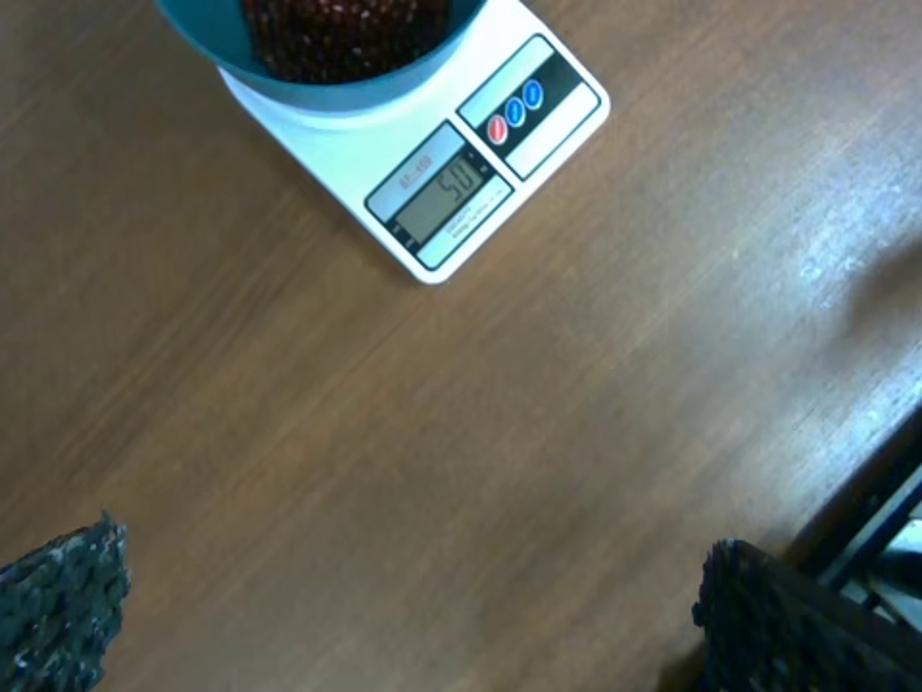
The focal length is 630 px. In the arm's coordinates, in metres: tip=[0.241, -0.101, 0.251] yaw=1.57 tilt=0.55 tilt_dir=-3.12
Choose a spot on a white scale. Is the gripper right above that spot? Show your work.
White scale: pixel (433, 162)
Going straight down, the gripper lands at: (426, 450)
Gap right in the picture: about 0.001 m
Gap up in the picture: about 0.160 m
Picture right, in the arm's axes = (cos(yaw), sin(yaw)) = (cos(1.57), sin(1.57)) = (0.001, 1.000)
Picture up, in the arm's axes = (-sin(yaw), cos(yaw)) = (-1.000, 0.001)
Move = gap right * picture right + gap up * picture up = 0.001 * (0.001, 1.000) + 0.160 * (-1.000, 0.001) = (-0.160, 0.001) m
Goal = tip + move = (0.241, -0.101) + (-0.160, 0.001) = (0.081, -0.100) m
Distance to move = sqrt((-0.160)^2 + 0.001^2) = 0.160 m
Lined up (within 0.02 m)? 0.160 >= 0.02, so no
